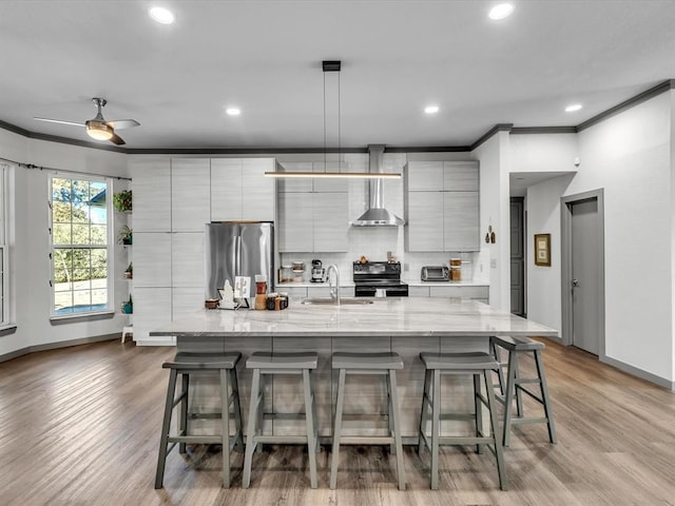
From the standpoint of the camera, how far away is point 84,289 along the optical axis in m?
5.38

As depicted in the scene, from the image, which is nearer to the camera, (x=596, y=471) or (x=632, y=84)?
(x=596, y=471)

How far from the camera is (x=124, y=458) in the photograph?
245 centimetres

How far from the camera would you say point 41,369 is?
14.0ft

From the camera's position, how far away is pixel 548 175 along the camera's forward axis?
16.5ft

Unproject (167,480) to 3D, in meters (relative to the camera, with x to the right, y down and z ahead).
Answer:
(-1.02, 1.35, 2.21)

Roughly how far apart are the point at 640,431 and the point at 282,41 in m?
3.93

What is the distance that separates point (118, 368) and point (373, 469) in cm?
340

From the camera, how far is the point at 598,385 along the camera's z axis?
3.66 m

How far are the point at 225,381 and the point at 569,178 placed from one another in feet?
16.4

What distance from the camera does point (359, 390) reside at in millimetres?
2525

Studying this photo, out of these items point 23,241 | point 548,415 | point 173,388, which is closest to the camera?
point 173,388

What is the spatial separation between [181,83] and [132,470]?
319 centimetres

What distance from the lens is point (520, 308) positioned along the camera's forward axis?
727 centimetres

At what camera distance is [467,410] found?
251 cm

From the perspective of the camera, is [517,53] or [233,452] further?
[517,53]

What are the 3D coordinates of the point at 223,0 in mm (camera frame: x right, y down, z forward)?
(-713, -1573, 2311)

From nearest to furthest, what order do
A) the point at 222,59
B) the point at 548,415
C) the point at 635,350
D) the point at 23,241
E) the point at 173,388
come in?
1. the point at 173,388
2. the point at 548,415
3. the point at 222,59
4. the point at 635,350
5. the point at 23,241

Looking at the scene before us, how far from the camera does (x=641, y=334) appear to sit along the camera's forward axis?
383 cm

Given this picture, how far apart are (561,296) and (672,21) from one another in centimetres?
350

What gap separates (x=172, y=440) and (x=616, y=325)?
458cm

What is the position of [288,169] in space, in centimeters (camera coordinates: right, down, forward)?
(-74, -127, 562)

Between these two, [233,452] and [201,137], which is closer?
[233,452]
